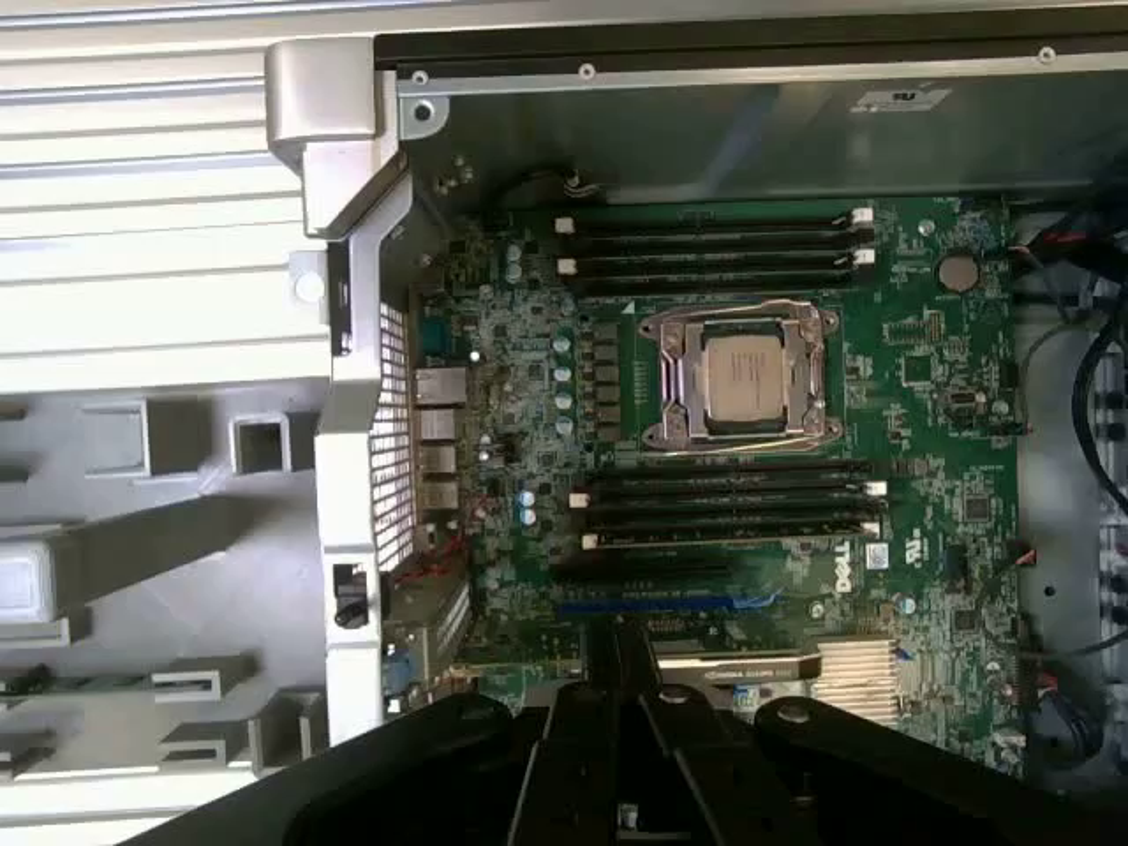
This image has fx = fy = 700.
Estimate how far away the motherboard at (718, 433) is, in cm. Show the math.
Physical size ≈ 23.4 cm
Edges: (718, 203), (718, 686)
Size in the image = 686 - 203 = 483 px
Depth = focal length * physical size / size in the image = 700 * 23.4 / 483 = 33.9 cm
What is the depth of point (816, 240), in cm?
35.2
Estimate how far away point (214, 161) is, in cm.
37.9
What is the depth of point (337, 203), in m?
0.211
